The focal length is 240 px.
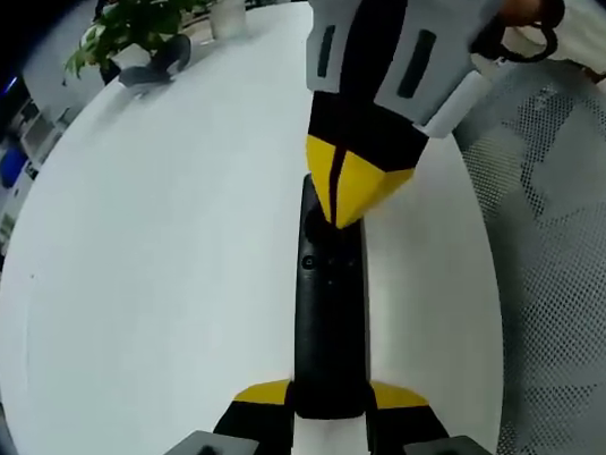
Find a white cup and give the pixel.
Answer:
(228, 14)

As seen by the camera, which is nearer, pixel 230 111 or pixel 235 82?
pixel 230 111

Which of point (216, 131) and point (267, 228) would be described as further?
point (216, 131)

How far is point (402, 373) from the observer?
0.361 feet

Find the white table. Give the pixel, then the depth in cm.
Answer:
(162, 266), 16.2 cm

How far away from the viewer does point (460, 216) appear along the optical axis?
6.09 inches

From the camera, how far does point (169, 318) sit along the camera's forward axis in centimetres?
14.2

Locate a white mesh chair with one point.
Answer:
(570, 266)

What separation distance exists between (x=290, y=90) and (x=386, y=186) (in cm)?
23.0

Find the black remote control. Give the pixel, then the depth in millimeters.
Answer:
(330,322), 120 millimeters

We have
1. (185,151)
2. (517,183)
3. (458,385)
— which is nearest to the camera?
(458,385)

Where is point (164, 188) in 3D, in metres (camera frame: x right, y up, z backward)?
(-0.133, 0.041, -0.202)

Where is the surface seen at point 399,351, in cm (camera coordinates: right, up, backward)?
(5.5, -7.1, -11.7)

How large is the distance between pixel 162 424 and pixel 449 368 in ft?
0.657

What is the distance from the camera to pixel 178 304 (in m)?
0.146

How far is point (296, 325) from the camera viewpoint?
0.125 metres

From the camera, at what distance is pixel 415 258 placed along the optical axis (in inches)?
5.64

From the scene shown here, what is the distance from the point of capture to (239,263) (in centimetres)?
15.6

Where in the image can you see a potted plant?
(139,16)

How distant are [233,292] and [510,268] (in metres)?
0.217

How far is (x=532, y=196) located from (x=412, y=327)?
0.156m

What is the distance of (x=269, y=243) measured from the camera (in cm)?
16.0
